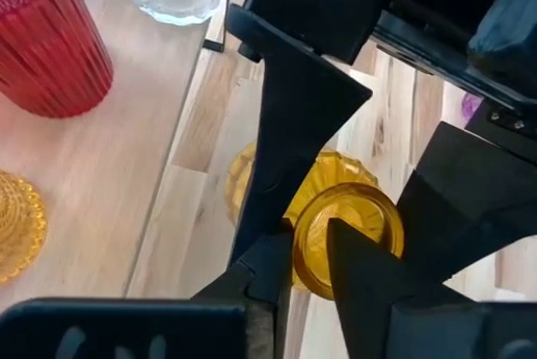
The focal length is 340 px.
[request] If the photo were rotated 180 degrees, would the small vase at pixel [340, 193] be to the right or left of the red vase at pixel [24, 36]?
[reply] Left
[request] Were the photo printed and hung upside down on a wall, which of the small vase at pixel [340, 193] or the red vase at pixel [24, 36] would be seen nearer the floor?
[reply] The red vase
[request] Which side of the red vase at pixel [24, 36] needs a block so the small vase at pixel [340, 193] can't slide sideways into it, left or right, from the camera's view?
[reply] Right
